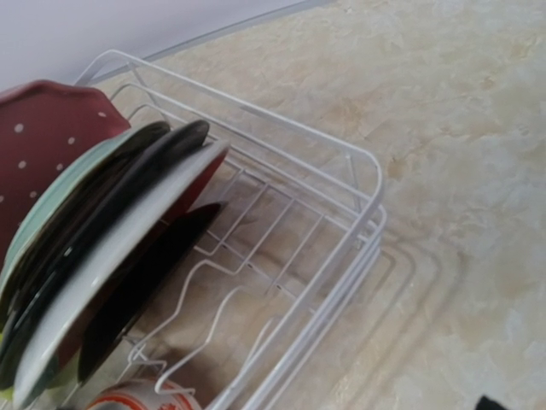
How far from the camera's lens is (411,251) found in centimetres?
30.9

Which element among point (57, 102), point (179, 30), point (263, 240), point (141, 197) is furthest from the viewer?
point (179, 30)

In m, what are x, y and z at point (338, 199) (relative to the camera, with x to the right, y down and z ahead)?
(0.057, -0.005, 0.353)

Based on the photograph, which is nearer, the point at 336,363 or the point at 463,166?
the point at 336,363

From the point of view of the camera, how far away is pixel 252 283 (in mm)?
347

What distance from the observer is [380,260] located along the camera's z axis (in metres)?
0.32

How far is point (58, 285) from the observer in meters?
0.18

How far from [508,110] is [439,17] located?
134 mm

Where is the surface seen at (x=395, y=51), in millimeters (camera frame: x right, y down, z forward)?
(123, -149, 401)

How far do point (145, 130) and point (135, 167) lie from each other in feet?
0.22

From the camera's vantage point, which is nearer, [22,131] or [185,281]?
[22,131]

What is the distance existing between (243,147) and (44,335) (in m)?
0.28

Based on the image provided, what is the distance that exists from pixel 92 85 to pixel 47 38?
95 millimetres

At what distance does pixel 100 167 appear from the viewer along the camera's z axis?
0.24 meters

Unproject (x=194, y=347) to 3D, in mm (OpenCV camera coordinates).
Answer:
(-61, 115, 341)

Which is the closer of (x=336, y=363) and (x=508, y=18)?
(x=336, y=363)

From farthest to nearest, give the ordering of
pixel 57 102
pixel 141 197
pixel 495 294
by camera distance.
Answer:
pixel 57 102, pixel 495 294, pixel 141 197

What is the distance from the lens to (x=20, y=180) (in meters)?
0.29

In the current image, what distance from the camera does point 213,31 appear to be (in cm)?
54.5

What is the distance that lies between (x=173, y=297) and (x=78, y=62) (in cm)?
42.2

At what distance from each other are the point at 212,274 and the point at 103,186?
0.16 metres

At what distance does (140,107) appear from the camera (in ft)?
1.66

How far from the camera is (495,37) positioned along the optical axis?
364mm
